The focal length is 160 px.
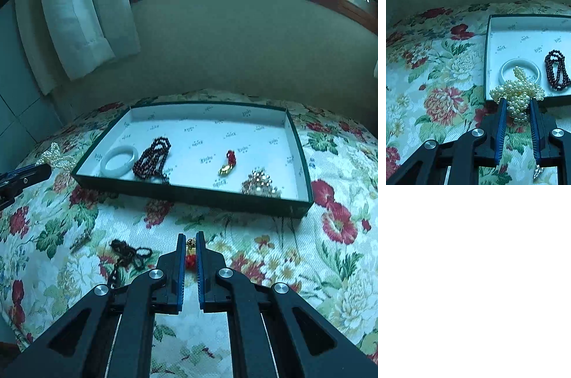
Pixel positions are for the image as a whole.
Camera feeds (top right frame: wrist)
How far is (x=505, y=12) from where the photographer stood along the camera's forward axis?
0.396 m

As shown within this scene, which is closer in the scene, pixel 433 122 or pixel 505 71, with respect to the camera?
pixel 433 122

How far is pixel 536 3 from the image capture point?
0.397 metres

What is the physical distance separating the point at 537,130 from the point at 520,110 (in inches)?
2.05

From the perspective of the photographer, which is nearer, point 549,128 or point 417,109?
point 549,128

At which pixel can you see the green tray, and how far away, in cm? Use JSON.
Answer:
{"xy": [569, 100], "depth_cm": 19.5}

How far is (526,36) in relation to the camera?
1.007ft

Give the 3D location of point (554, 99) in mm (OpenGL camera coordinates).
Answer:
(101, -12, -192)

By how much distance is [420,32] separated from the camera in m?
0.407

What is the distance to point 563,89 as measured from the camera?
225 mm

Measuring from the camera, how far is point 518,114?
13.3 cm

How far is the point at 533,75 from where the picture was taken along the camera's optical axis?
0.820 ft

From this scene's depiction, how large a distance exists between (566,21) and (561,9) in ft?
0.391

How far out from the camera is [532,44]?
0.956 feet

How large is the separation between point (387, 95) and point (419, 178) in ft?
0.880

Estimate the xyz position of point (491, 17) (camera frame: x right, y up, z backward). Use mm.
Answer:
(23, 164, -315)

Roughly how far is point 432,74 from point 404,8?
0.428 meters

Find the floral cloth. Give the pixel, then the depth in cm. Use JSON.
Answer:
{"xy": [392, 78], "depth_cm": 29.5}

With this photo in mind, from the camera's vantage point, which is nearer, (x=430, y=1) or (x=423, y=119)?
(x=423, y=119)
